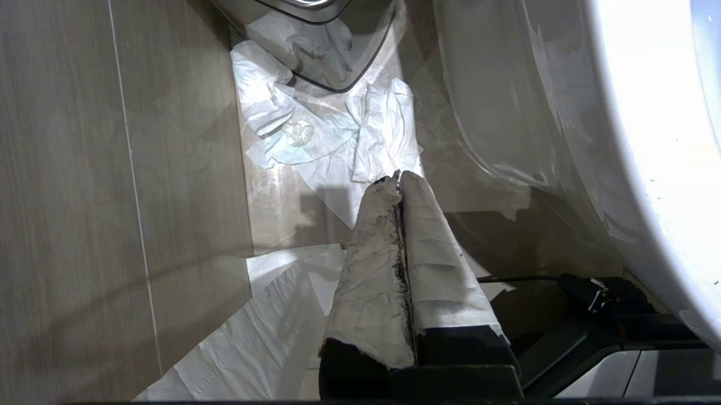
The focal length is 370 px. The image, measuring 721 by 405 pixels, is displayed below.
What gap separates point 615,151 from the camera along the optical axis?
0.19m

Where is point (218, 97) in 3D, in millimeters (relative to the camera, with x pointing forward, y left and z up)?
(525, 203, 157)

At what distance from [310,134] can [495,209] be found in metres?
0.31

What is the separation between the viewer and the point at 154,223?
36.4 centimetres

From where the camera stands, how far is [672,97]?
0.587 feet

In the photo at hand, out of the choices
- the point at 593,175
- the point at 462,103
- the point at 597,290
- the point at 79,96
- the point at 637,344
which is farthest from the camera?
the point at 462,103

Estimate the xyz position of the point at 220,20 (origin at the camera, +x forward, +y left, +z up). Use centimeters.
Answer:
(54.0, 20.6, 27.4)

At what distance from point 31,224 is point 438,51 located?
0.54 meters

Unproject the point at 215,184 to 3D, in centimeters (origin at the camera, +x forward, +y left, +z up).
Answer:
(50.1, 19.8, 3.0)

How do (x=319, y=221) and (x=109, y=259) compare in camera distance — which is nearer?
(x=109, y=259)

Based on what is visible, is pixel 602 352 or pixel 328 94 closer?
pixel 602 352

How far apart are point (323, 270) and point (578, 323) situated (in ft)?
1.15

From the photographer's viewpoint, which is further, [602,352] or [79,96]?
[602,352]

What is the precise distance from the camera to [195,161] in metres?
0.45

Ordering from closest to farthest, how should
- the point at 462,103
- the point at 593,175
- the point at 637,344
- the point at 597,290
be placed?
the point at 593,175 → the point at 637,344 → the point at 597,290 → the point at 462,103

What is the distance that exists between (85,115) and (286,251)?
36.7 cm

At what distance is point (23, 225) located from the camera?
8.75 inches

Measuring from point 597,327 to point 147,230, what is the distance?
1.570 ft

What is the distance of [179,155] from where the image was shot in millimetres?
418

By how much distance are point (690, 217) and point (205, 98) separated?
1.648ft

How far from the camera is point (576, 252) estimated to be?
22.84 inches

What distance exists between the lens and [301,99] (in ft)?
1.87

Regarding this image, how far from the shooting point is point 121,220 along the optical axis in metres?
0.32
